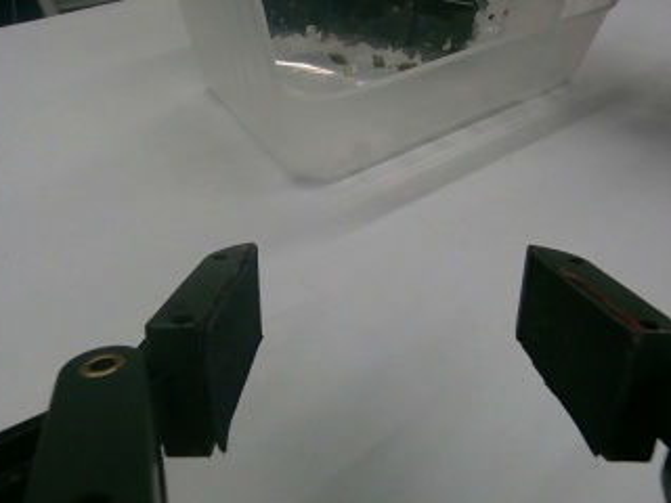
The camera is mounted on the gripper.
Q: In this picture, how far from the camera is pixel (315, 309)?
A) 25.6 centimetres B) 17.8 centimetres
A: B)
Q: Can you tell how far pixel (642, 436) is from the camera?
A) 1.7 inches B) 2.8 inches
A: B)
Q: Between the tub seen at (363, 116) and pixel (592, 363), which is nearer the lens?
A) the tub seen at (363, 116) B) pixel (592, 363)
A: B)
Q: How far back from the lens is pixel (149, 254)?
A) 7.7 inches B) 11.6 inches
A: A)
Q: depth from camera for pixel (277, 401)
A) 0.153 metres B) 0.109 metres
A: A)
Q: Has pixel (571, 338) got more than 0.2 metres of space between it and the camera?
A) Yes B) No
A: B)
